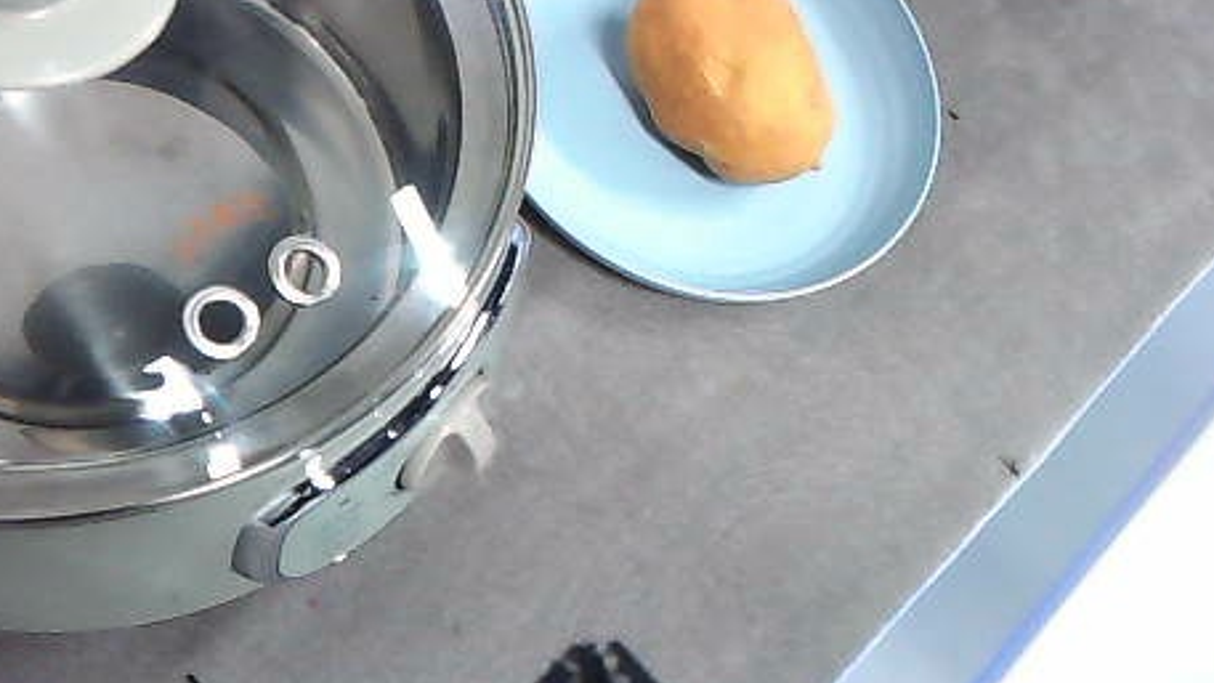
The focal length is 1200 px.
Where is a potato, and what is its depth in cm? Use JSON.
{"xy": [729, 62], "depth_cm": 45.1}
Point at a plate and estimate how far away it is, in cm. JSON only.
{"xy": [869, 200], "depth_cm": 49.9}
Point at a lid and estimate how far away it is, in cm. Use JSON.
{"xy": [128, 200], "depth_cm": 39.1}
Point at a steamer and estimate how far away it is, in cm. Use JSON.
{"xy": [128, 548], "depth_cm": 28.3}
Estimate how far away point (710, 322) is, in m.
0.471
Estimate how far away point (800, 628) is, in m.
0.439
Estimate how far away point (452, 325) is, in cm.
30.6
